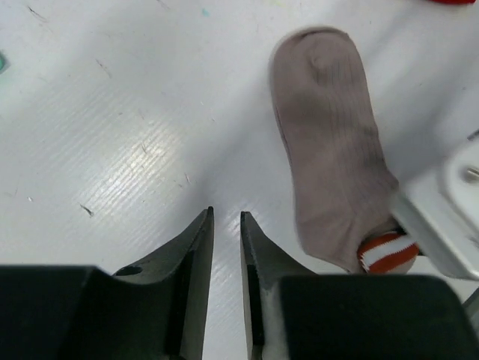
(1) If you covered the half of the photo that does show the striped cuff, which half would stay visible, left or right?
Solution: left
(2) Judging by the camera image, is 'the gripper is not to the right of the striped cuff' true or false?
Solution: true
(3) If objects were handed over in order from the top of the image to the bottom, which of the striped cuff or the grey-brown ribbed fabric sock at x=345, y=184 would be handed over first?
Solution: the grey-brown ribbed fabric sock
